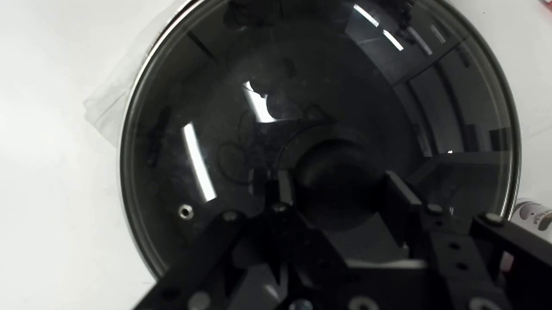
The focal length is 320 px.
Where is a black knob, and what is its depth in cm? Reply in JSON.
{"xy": [338, 165], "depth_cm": 15.5}
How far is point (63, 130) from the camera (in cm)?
30.4
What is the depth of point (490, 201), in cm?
21.6
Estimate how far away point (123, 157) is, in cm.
20.0
